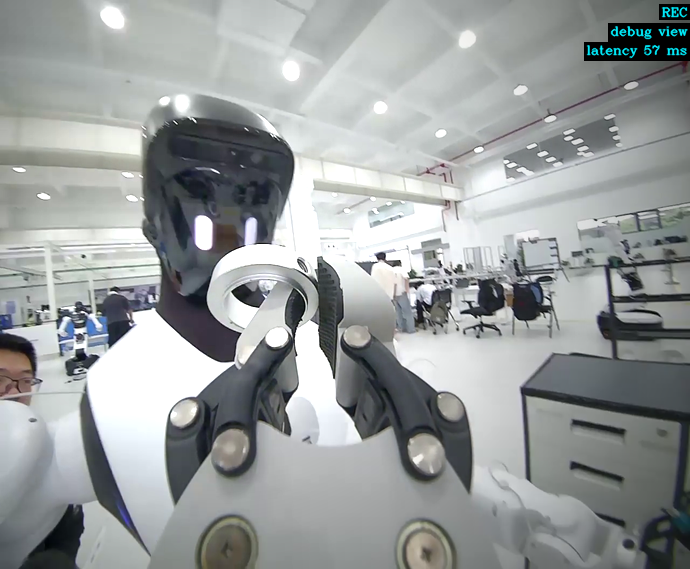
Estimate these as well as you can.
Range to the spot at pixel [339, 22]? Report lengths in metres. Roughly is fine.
It's roughly 3.3 m from the lens.
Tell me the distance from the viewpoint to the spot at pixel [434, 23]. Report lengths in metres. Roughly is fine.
It's 3.3 m away.
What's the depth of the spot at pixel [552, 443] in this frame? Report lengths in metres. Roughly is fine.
The depth is 0.7 m.
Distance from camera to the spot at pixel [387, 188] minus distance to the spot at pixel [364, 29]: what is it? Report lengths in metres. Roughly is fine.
The spot at pixel [387, 188] sits 3.2 m further back.
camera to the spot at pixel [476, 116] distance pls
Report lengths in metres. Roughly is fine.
About 5.2 m from the camera.
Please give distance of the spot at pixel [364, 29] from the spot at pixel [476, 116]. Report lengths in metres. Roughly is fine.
About 3.2 m.
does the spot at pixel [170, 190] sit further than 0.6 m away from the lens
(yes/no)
no
